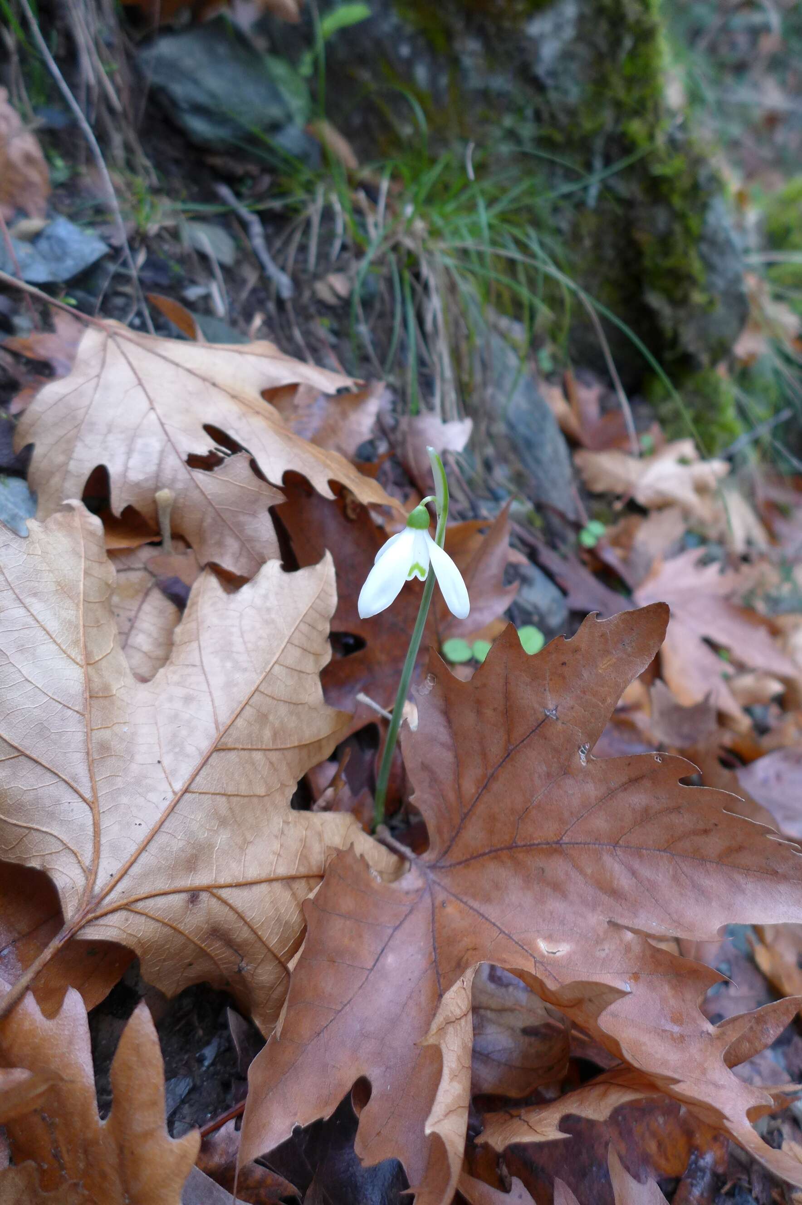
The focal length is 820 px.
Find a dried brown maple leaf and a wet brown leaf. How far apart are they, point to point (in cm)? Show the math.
Dried brown maple leaf: pixel (172, 428), depth ≈ 30.0 cm
Wet brown leaf: pixel (709, 622), depth ≈ 47.2 cm
Offset across the image ≈ 27.2 cm
Depth offset = 47.2 − 30.0 = 17.2 cm
Total distance = √(offset across the image² + depth offset²) = √(27.2² + 17.2²) = 32.2 cm
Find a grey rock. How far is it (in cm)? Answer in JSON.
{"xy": [528, 429], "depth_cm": 49.7}
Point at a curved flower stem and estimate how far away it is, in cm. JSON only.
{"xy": [413, 644], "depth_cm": 25.1}
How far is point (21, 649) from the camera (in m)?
0.23
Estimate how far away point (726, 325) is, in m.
0.60
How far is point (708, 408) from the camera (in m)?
0.62
